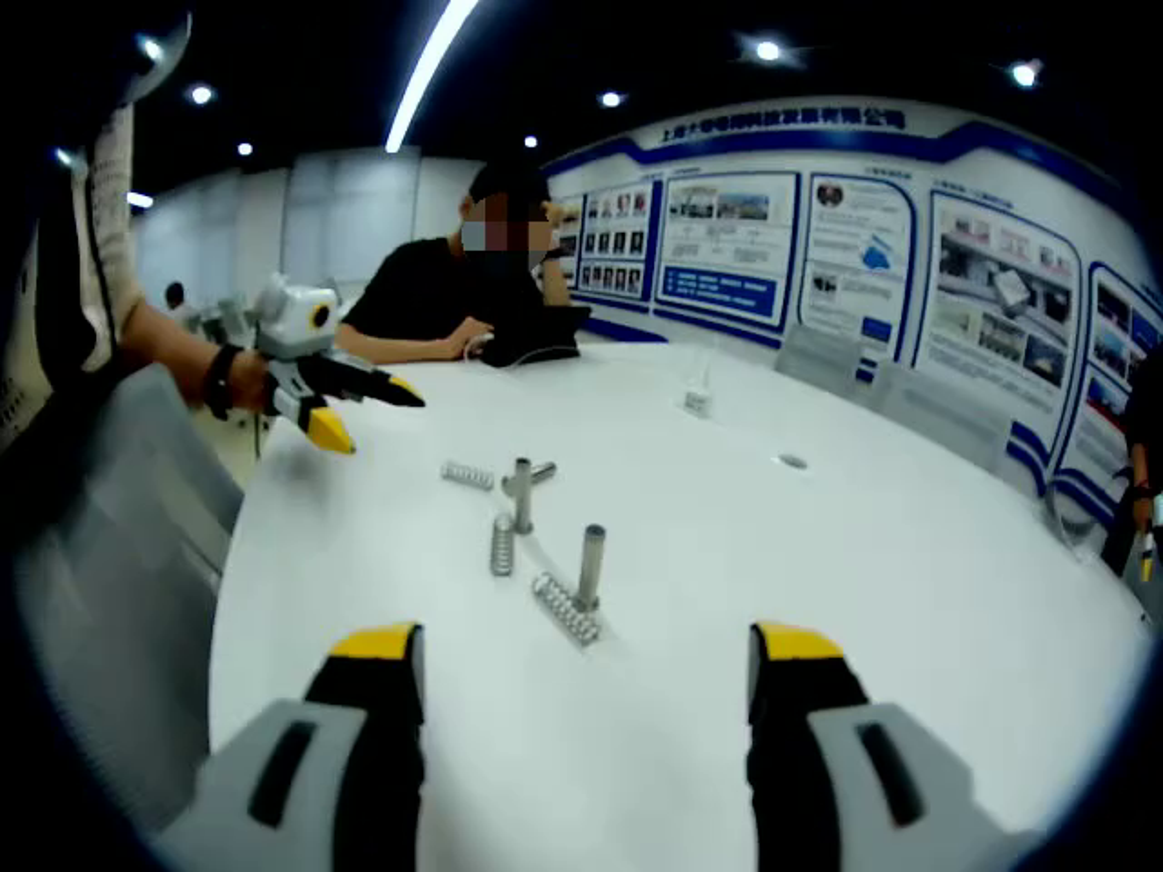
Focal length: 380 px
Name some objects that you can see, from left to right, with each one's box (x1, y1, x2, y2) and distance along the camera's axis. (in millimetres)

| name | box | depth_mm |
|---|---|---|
| metal spring | [442, 461, 494, 490] | 330 |
| black tablet | [480, 305, 592, 367] | 757 |
| metal spring | [491, 512, 514, 576] | 245 |
| metal pin | [512, 458, 532, 534] | 260 |
| metal spring | [532, 572, 600, 647] | 217 |
| metal pin | [576, 523, 605, 612] | 199 |
| wall poster | [576, 182, 654, 300] | 3065 |
| wall poster | [656, 173, 800, 331] | 2133 |
| gray chair | [774, 325, 861, 400] | 1618 |
| wall poster | [798, 174, 916, 360] | 1500 |

